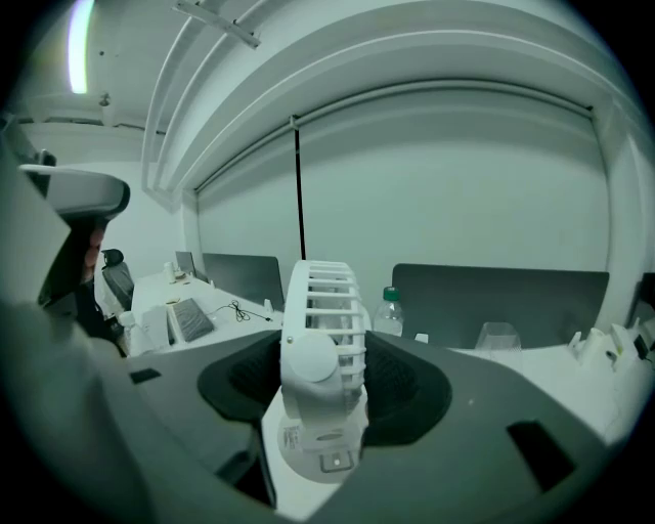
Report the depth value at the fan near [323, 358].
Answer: Approximately 0.065 m
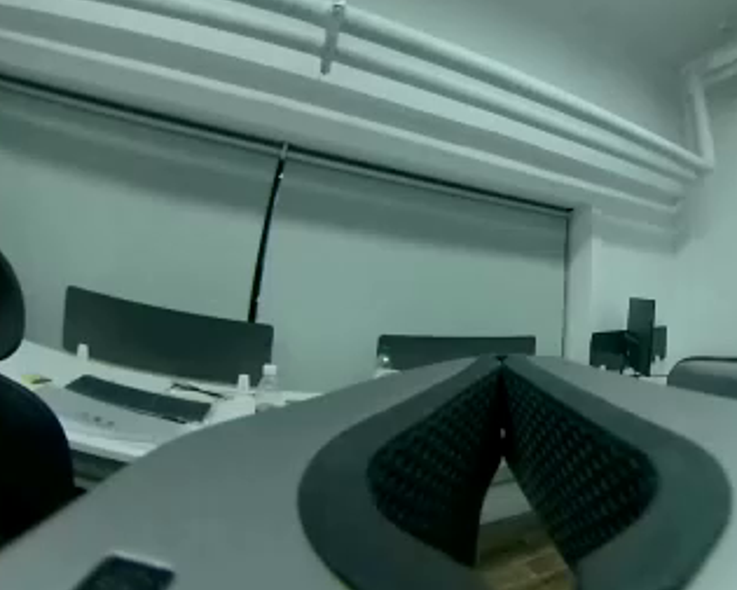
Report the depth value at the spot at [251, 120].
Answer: Approximately 1.422 m
